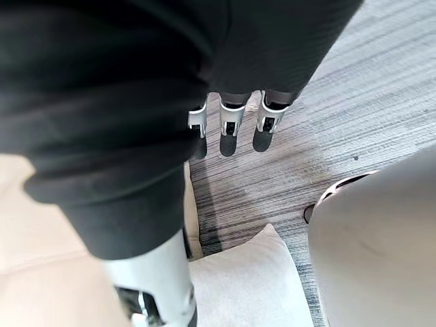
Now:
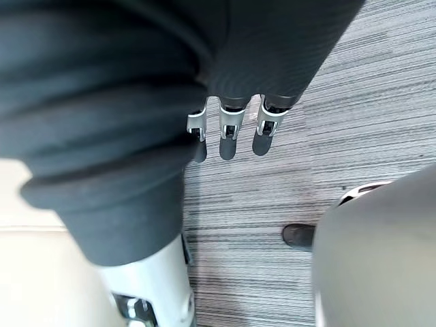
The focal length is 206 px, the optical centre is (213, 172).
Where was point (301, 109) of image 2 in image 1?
hidden
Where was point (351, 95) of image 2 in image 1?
[343, 67]
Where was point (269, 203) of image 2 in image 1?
[283, 189]
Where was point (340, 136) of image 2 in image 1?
[341, 108]
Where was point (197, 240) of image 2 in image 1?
[219, 240]
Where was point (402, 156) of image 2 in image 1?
[407, 115]
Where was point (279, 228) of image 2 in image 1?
[299, 211]
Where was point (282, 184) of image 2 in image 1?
[292, 167]
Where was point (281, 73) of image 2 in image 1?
on the gripper
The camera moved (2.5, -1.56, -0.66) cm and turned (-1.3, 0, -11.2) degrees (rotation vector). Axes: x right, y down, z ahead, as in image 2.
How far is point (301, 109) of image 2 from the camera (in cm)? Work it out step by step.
Match in image 1: hidden, so can't triangulate
Depth by eye: about 57.7 cm
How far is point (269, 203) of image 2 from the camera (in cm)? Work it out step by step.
Match in image 1: (283, 189)
Lens distortion: small
Corrected for the turn = (283, 189) rotated by (1.3, 0, 11.2) degrees = (279, 198)
Disparity in x = 279 - 269 = 10 px
Pixels from centre = 279 - 213 = 66 px
Depth = (focal length * move right - pixels from centre * move ahead) / disparity = (206 * 2.5 - 66 * (-0.66)) / 10 = (515 - (-43.56)) / 10 = 558.56 / 10 = 55.9 cm
